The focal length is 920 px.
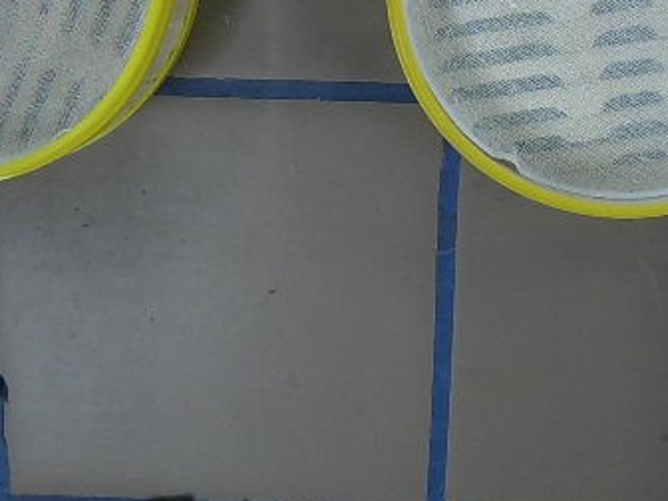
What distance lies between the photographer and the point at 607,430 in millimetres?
505

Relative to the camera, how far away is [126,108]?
42.9cm

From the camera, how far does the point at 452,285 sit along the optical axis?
19.33 inches

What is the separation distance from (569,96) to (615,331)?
0.442ft

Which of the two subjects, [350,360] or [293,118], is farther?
[350,360]

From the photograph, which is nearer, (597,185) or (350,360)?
(597,185)

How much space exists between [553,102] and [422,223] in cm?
9.5

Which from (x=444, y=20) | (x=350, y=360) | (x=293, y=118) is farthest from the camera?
(x=350, y=360)

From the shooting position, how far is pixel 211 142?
0.480 metres

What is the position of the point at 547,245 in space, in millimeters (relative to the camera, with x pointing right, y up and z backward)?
(113, 2, -482)

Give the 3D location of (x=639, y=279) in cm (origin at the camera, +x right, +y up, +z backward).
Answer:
(16.2, -1.6, -48.2)

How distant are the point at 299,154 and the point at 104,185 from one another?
10.3 centimetres

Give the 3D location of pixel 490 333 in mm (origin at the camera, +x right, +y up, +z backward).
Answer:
(84, -44, -496)

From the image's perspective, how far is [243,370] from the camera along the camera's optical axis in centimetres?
51.2

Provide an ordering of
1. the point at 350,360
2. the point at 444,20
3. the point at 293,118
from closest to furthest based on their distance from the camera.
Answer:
the point at 444,20, the point at 293,118, the point at 350,360

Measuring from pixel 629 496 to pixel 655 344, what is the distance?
0.089 metres

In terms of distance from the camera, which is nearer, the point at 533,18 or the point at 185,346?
the point at 533,18

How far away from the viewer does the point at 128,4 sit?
1.424 ft

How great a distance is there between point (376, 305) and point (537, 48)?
0.160 m

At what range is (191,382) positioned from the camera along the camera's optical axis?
1.692 feet

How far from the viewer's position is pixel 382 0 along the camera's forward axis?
456 millimetres

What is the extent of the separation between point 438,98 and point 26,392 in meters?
0.280

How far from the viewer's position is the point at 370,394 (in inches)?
20.07
